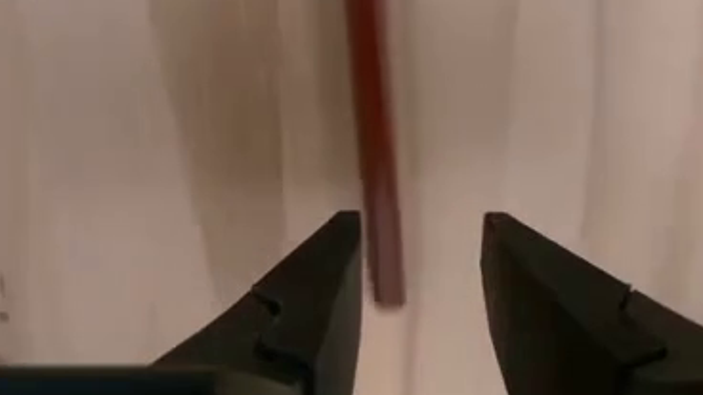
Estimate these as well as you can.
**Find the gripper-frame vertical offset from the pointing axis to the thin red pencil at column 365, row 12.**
0.036 m up

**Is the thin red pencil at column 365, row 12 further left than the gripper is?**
Yep

